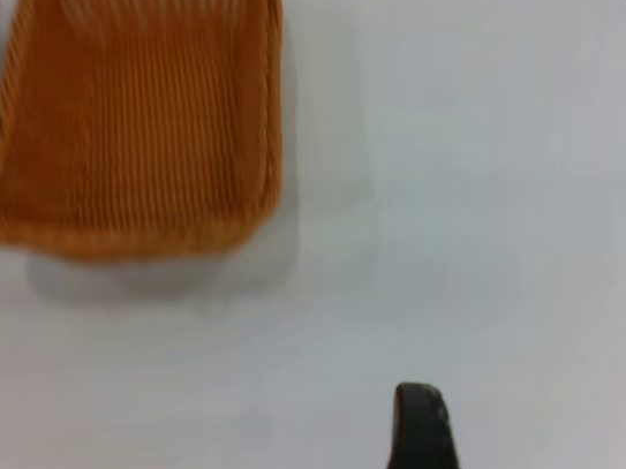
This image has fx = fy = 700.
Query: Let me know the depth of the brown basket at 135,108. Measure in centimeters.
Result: Approximately 50 cm.
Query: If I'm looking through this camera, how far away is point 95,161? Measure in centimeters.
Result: Approximately 48 cm.
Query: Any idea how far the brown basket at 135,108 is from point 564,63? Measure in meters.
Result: Approximately 0.32 m.
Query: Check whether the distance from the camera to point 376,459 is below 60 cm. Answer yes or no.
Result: Yes.
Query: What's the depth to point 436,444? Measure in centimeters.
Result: Approximately 10 cm.
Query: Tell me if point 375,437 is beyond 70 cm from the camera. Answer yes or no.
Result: No.
